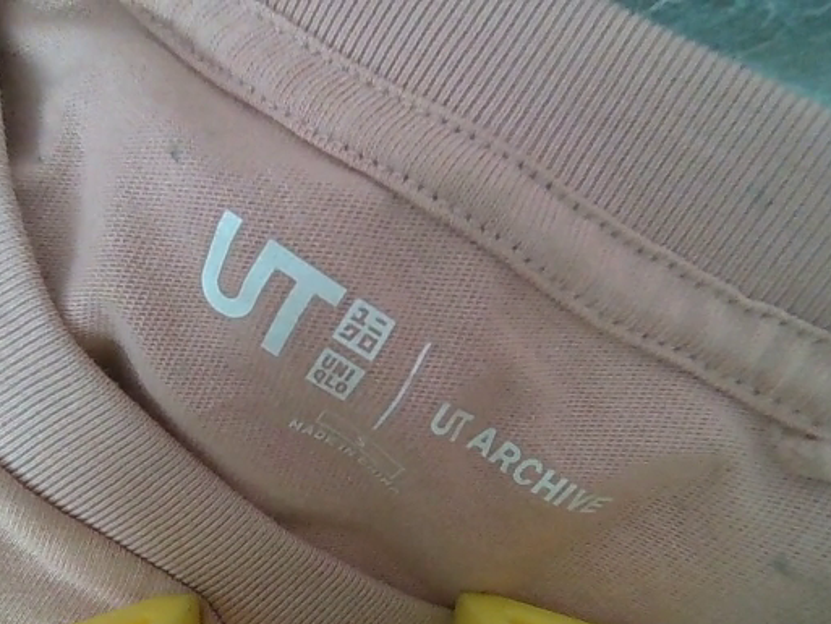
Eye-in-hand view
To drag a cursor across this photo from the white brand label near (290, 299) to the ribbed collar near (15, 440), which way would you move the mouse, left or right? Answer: left
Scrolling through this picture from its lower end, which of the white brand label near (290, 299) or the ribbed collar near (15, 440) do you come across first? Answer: the ribbed collar
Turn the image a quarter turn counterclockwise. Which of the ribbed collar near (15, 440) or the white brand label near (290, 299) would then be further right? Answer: the ribbed collar
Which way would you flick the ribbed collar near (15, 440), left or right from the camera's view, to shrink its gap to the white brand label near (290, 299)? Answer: right
